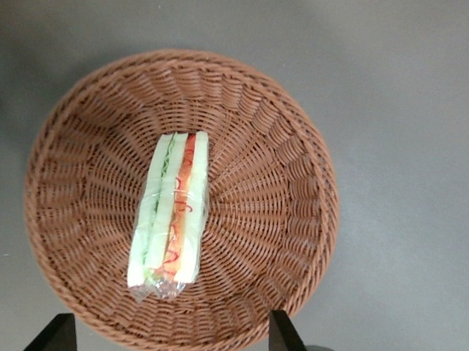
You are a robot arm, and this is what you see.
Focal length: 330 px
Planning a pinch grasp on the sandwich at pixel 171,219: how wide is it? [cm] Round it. About 5 centimetres.
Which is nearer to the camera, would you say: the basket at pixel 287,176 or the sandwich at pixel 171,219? The sandwich.
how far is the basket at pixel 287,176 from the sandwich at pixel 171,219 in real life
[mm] About 139 millimetres.
